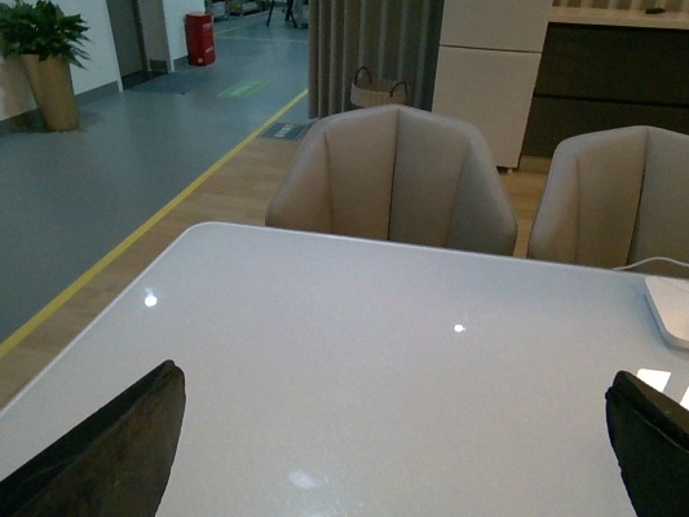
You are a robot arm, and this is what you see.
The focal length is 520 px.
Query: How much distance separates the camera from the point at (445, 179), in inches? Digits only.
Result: 36.2
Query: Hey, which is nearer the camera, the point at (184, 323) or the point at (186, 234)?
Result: point at (184, 323)
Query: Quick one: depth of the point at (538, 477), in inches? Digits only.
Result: 18.5
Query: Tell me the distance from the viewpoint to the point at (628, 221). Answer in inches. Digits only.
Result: 35.1
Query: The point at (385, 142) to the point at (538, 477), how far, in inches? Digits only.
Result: 24.7
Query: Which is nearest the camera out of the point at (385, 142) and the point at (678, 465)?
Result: point at (678, 465)
